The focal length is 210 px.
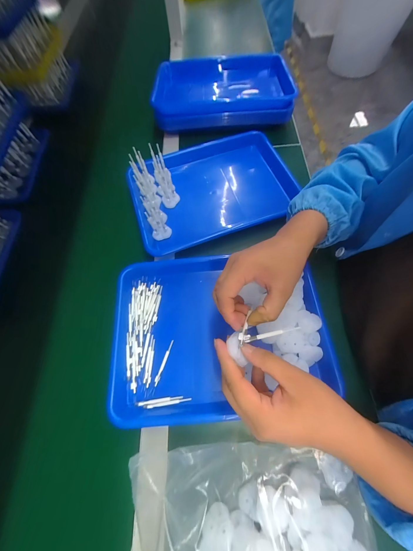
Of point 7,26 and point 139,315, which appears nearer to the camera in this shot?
point 139,315

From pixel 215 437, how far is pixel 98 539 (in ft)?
1.33

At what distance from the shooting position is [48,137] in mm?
557

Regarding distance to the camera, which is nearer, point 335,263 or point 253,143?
point 335,263

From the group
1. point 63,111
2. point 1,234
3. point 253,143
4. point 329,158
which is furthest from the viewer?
point 329,158

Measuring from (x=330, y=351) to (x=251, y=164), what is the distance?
429 millimetres

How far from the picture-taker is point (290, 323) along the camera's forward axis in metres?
0.32

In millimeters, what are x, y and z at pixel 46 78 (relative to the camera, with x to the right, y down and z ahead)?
(-417, -512, 551)

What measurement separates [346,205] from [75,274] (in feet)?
2.69

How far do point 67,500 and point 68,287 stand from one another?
1.879ft

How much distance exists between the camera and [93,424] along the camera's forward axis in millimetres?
621

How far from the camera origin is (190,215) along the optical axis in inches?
17.64

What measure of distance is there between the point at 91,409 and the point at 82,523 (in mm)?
247

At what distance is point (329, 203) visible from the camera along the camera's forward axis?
0.924 ft

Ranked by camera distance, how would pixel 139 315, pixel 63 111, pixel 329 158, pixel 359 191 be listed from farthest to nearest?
1. pixel 329 158
2. pixel 63 111
3. pixel 139 315
4. pixel 359 191

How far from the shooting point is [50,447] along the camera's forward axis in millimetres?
567

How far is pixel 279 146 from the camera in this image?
52.4 cm

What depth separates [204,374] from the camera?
333mm

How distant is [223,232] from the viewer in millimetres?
399

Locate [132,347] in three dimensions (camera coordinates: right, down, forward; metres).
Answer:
(-0.121, 0.117, 0.344)

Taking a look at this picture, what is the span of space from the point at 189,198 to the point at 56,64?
57.5cm

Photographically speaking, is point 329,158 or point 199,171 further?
point 329,158

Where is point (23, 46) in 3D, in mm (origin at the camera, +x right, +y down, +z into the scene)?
(-421, -525, 484)
